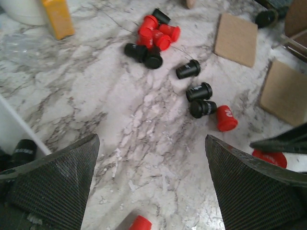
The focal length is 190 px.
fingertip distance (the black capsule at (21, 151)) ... 8.3 in.
